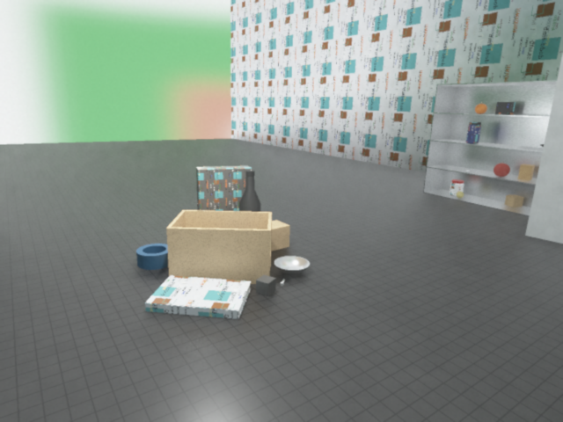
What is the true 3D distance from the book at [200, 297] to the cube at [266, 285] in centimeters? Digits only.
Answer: 18.3
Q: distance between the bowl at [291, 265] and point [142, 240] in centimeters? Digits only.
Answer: 61.2
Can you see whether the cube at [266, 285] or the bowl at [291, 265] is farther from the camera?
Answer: bowl
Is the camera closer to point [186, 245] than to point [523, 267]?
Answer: yep
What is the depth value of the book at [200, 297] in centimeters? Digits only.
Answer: 101.7
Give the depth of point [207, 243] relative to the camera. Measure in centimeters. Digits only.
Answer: 112.2
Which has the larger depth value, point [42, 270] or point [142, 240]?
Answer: point [142, 240]
